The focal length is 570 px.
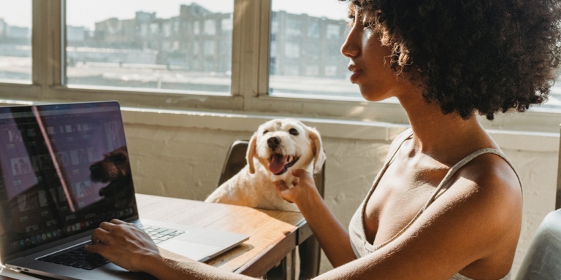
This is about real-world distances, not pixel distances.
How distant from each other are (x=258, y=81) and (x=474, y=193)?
6.70 feet

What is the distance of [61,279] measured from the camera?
3.20 ft

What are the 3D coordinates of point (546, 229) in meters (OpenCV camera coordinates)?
(0.50, 0.17, 1.07)

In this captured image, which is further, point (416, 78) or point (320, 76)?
point (320, 76)

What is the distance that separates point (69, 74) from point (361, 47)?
8.47 ft

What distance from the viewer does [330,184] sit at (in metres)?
2.57

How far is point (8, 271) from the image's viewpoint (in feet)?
3.35

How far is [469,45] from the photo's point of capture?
3.38ft

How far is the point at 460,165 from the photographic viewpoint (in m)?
1.04

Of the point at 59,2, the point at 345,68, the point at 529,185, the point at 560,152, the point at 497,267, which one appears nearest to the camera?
the point at 497,267

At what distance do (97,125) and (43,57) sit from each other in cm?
233

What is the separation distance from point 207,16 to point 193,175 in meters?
0.84

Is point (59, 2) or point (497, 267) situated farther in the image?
point (59, 2)

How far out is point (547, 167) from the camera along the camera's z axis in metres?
2.30

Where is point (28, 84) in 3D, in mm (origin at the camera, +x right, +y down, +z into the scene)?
(-1500, -332, 3363)

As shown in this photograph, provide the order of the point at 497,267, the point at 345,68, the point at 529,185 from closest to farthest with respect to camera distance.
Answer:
1. the point at 497,267
2. the point at 529,185
3. the point at 345,68

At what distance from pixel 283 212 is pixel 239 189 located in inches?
12.3

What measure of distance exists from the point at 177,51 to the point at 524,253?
6.51ft

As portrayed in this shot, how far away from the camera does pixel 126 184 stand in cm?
133

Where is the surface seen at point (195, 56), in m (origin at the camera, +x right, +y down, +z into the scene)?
(-0.46, -0.45, 3.04)

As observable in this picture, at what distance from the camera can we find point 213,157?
2.75 metres

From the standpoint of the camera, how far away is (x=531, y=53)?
1.05m
